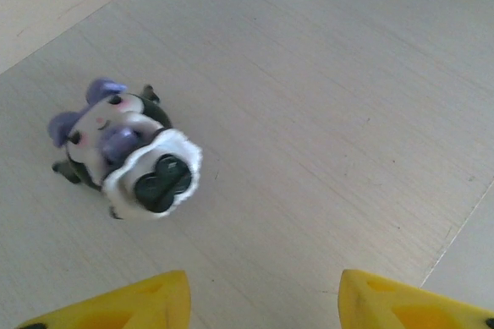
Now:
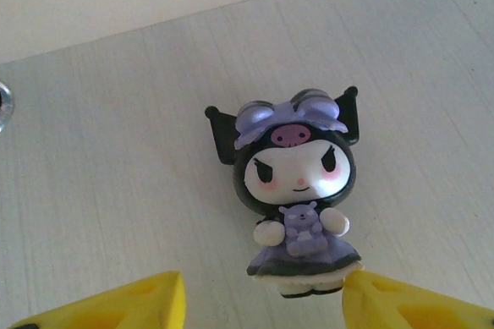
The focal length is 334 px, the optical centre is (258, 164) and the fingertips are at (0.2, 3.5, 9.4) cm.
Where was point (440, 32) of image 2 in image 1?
[221, 1]
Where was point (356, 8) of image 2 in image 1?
[148, 9]
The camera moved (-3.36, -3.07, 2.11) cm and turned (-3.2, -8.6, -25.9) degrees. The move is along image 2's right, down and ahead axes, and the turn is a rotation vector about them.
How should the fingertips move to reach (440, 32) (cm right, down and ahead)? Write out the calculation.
In image 1: (221, 1)
Lens distortion: small
With the camera's turn undone = (221, 1) rotated by (3.2, 8.6, 25.9) degrees = (351, -13)
Shift in x = 351 − 440 = -89 px
Pixels from centre = 351 − 258 = 93 px
Depth = (focal length × move right − pixels from centre × move ahead) ÷ shift = (334 × (-3.36) − 93 × 2.11) ÷ (-89) = (-1122.24 − 196.23) ÷ (-89) = -1318.47 ÷ (-89) = 14.8 cm
Right of the camera = (x − centre x) × depth ÷ focal length = (440 − 258) × 14.8 ÷ 334 = 8.1 cm
Down from the camera = (y − centre y) × depth ÷ focal length = (32 − 164) × 14.8 ÷ 334 = -5.8 cm
Offset = (right, down, depth) − fingertips = (8.1, -5.8, 14.8) − (0.2, 3.5, 9.4) = (7.9, -9.3, 5.4) cm
Is that point where the fingertips would close? no
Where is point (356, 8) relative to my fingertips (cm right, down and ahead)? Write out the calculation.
In image 1: (148, 9)
Lens distortion: small
With the camera's turn undone = (148, 9) rotated by (3.2, 8.6, 25.9) degrees = (280, -32)
Shift in x = 280 − 356 = -76 px
Pixels from centre = 280 − 258 = 22 px
Depth = (focal length × move right − pixels from centre × move ahead) ÷ shift = (334 × (-3.36) − 22 × 2.11) ÷ (-76) = (-1122.24 − 46.42) ÷ (-76) = -1168.66 ÷ (-76) = 15.4 cm
Right of the camera = (x − centre x) × depth ÷ focal length = (356 − 258) × 15.4 ÷ 334 = 4.5 cm
Down from the camera = (y − centre y) × depth ÷ focal length = (8 − 164) × 15.4 ÷ 334 = -7.2 cm
Offset = (right, down, depth) − fingertips = (4.5, -7.2, 15.4) − (0.2, 3.5, 9.4) = (4.3, -10.7, 6.0) cm
Is that point where the fingertips would close? no
